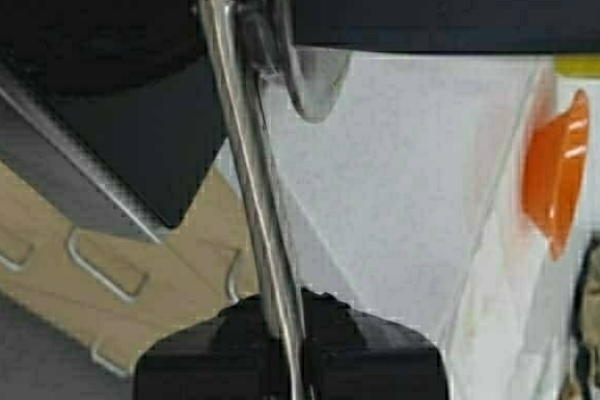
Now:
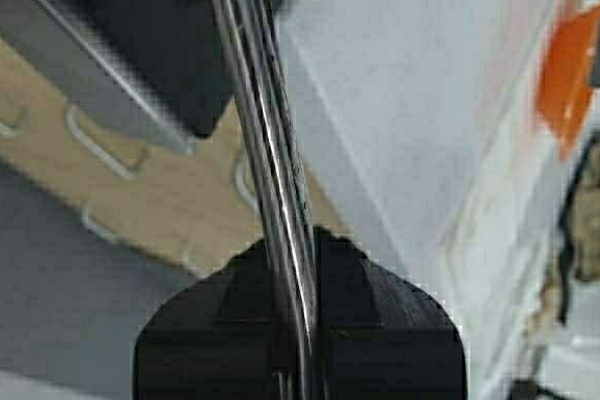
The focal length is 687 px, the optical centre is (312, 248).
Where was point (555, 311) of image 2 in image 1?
out of view
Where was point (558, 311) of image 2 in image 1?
out of view
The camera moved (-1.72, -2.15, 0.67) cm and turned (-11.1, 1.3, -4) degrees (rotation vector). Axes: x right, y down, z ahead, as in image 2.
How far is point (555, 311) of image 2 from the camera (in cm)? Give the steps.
In image 1: out of view, so can't triangulate
Depth by eye ~ 140.6 cm
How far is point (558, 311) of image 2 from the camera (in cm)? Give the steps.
In image 1: out of view, so can't triangulate
Depth by eye ~ 140.7 cm
